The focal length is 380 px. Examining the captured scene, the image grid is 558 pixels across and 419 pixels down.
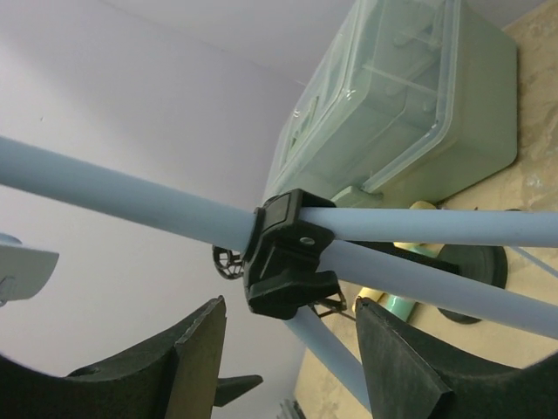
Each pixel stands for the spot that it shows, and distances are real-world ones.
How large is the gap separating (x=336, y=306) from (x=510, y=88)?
452 mm

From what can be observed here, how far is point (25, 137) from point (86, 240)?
0.803 ft

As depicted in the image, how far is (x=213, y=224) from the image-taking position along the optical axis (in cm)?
16.5

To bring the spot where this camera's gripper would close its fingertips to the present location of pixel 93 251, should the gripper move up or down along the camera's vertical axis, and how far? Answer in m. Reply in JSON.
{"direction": "down", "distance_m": 0.052}

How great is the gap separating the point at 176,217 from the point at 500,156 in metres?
0.385

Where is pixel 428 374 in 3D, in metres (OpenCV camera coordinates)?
(0.027, 0.030, 0.066)

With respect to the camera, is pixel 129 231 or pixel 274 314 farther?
pixel 129 231

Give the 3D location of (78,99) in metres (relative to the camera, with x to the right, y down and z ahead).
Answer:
(-0.427, -0.235, 0.823)

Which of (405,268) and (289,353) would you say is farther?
(289,353)

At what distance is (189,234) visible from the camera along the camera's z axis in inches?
6.51

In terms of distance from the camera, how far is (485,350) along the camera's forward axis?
37.8 centimetres

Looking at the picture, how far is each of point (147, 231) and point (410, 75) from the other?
0.643 metres

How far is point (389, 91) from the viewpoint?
1.265ft

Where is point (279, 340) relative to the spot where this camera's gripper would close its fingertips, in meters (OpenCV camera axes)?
(-0.003, 0.269, 0.734)

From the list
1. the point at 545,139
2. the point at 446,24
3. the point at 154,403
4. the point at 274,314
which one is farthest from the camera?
the point at 446,24

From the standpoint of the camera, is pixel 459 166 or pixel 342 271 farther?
pixel 459 166

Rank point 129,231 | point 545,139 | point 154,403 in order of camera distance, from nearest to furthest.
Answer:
1. point 154,403
2. point 545,139
3. point 129,231

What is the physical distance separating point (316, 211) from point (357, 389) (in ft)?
0.301

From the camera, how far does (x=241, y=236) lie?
6.55 inches

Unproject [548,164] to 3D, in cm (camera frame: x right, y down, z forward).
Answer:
(27.7, -4.6, 37.3)

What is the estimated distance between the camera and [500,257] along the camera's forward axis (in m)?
0.387

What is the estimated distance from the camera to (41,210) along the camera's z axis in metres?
0.804

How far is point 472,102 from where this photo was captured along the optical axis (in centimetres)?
39.7

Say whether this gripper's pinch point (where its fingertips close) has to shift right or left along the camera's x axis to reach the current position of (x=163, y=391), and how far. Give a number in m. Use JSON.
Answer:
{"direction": "left", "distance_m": 0.027}

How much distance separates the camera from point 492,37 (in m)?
0.444

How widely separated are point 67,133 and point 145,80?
198 millimetres

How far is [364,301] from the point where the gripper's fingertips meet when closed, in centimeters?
3.0
